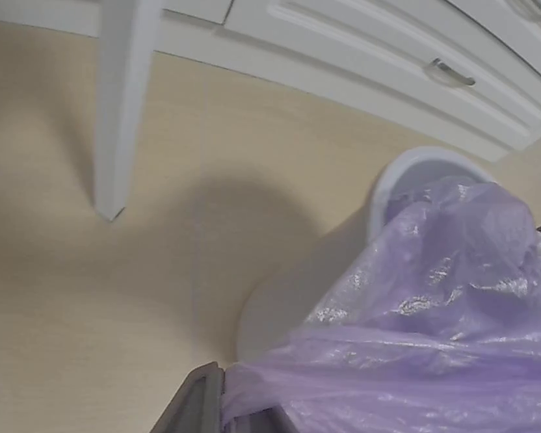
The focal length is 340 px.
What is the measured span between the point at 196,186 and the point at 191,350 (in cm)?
19.6

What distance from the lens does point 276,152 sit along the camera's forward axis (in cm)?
49.7

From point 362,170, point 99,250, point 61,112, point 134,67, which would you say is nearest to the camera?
point 134,67

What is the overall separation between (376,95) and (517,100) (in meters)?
0.32

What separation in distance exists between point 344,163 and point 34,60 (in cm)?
50.5

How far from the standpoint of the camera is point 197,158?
43.0 cm

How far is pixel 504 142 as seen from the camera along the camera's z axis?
74.1cm

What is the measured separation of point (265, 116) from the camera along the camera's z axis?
20.42 inches

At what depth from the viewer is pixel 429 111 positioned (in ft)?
2.12

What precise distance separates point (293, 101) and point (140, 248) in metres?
0.37

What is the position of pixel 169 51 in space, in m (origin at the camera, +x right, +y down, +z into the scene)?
(-0.155, -0.263, 0.479)

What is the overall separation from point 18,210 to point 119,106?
0.694 feet

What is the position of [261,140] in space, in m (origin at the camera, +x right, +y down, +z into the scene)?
(-0.013, -0.113, 0.494)

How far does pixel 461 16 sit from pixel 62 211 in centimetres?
61.1

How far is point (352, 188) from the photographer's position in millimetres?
538

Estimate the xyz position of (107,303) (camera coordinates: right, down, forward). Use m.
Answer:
(-0.162, 0.090, 0.309)

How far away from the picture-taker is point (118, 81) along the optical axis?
0.18m

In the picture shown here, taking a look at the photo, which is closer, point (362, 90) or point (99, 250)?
point (99, 250)

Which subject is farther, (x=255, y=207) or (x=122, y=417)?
(x=255, y=207)

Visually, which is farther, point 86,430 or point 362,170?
point 362,170

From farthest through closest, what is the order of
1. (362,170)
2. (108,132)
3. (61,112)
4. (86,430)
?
(362,170) > (61,112) > (86,430) > (108,132)

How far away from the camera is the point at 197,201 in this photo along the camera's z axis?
0.40 metres

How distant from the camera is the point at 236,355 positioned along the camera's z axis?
1.133ft
